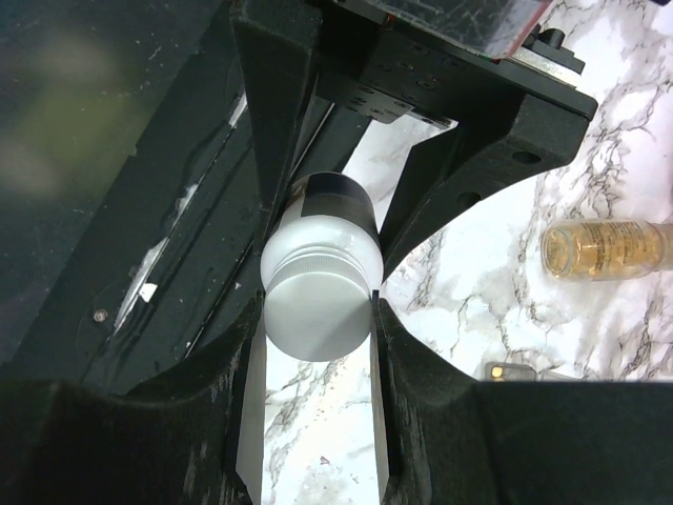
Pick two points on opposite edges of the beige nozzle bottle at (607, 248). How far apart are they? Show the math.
Physical span ≈ 4.5 cm
Endpoints: (607, 220), (607, 279)
Span in pixels = 279 - 220 = 59 px
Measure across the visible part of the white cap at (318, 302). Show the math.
Physical span ≈ 4.0 cm
Endpoints: (318, 254), (318, 361)
Span in pixels = 361 - 254 = 107 px
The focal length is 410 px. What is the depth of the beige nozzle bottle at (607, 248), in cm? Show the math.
Depth = focal length * physical span / span in pixels = 410 * 4.5 / 59 = 31.3 cm
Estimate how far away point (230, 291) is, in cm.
34.8
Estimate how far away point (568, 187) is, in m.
0.359
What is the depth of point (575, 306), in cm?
35.6
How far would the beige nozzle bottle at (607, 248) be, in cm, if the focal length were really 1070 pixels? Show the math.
Depth = focal length * physical span / span in pixels = 1070 * 4.5 / 59 = 81.6 cm
